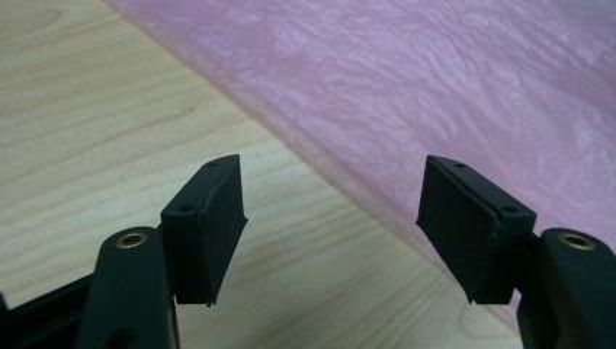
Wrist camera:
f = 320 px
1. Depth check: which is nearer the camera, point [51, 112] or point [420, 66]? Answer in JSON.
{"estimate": "point [51, 112]"}
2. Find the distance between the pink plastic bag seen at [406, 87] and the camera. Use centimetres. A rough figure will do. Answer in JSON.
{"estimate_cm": 16}
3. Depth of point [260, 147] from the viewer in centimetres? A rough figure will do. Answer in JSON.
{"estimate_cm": 14}
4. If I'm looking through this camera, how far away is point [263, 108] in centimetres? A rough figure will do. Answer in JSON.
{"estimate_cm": 15}
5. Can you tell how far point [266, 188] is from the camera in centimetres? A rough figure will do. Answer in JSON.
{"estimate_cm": 13}
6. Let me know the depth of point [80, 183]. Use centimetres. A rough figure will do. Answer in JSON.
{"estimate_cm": 13}
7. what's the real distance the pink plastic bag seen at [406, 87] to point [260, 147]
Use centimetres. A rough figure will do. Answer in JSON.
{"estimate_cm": 8}
